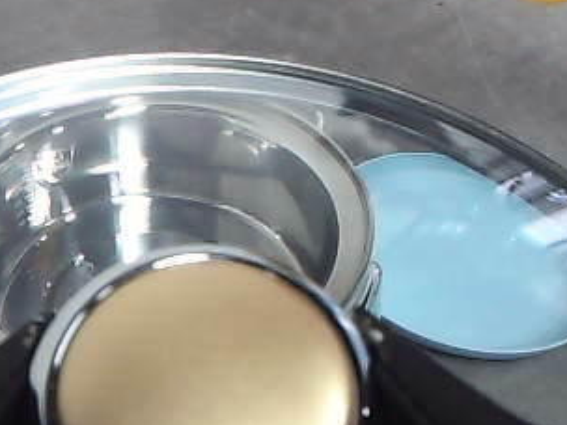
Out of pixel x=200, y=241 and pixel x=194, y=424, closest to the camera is pixel x=194, y=424.
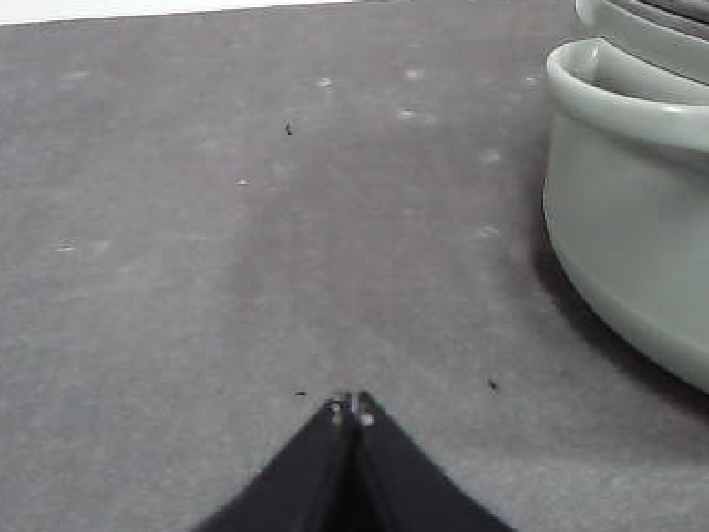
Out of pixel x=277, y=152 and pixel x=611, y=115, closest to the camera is pixel x=611, y=115.
